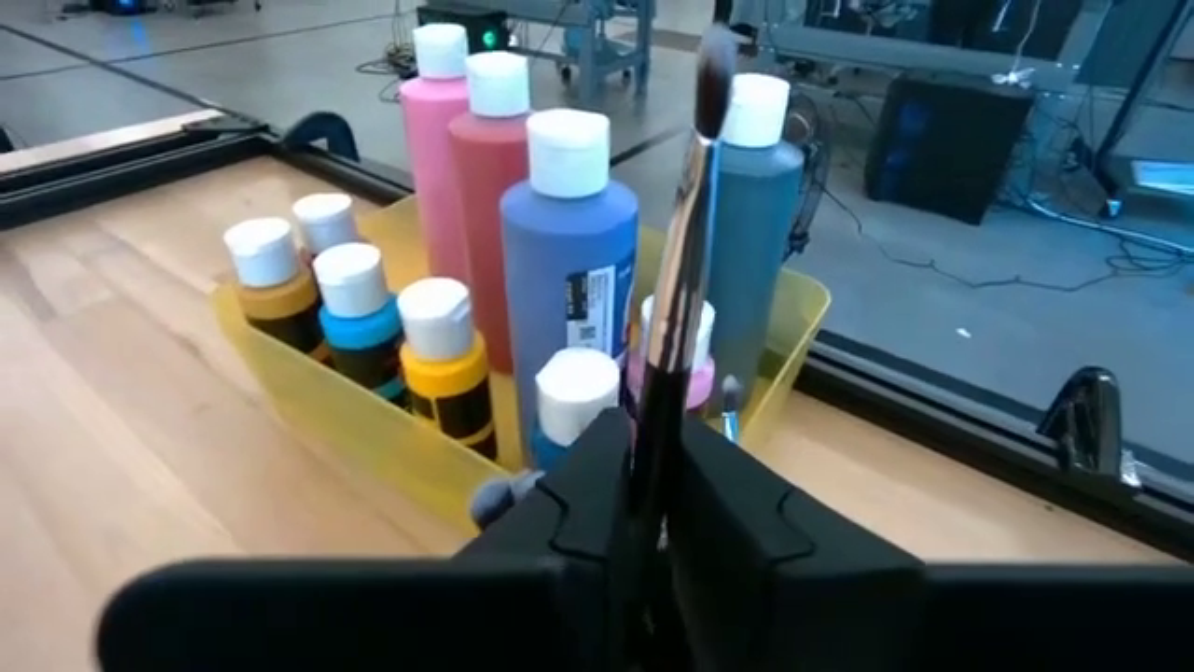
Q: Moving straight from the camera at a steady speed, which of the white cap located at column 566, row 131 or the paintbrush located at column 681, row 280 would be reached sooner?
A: The paintbrush.
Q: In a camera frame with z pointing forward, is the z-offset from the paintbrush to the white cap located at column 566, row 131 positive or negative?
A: Positive.
